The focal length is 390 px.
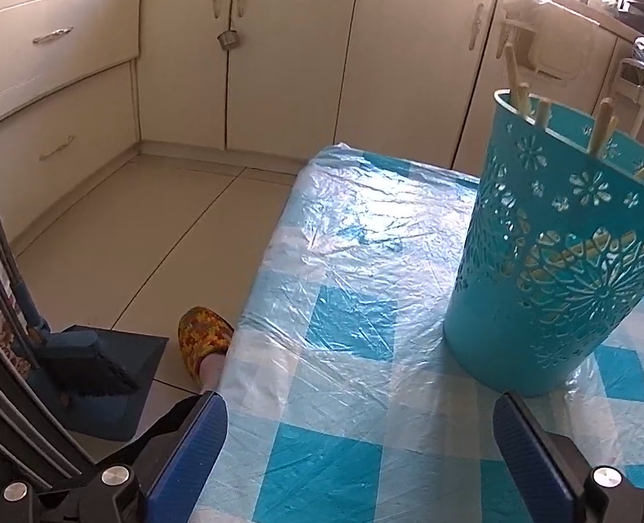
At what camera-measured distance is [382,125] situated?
1.092 meters

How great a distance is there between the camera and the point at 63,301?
2.567ft

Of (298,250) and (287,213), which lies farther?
(287,213)

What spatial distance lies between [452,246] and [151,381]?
1.920 feet

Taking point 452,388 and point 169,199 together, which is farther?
point 169,199

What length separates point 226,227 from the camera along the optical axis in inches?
40.99

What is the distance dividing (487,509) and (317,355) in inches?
5.14

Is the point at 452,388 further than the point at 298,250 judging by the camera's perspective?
No

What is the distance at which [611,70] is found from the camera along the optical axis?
772mm

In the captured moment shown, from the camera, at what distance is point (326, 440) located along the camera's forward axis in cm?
18.3

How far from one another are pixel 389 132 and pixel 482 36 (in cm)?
39.9

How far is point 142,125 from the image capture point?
49.58 inches

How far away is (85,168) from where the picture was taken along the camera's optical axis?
3.491 ft

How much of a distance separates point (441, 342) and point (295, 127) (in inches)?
41.27

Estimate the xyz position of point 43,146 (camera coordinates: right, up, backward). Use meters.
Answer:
(-0.773, 0.331, -0.841)

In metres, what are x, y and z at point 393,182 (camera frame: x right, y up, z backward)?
(0.074, 0.084, -0.400)

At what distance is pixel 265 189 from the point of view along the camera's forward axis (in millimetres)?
1210
